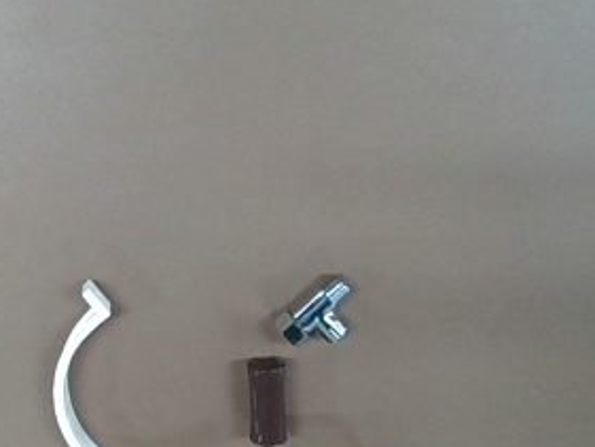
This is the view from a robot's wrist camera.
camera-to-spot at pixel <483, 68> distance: 60.5cm
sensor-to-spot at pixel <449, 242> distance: 62.3cm
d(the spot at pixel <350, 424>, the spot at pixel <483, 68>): 28.1cm
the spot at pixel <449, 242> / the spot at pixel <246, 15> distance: 22.1cm
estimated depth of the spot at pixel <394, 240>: 61.8cm
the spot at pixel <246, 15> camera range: 58.0cm
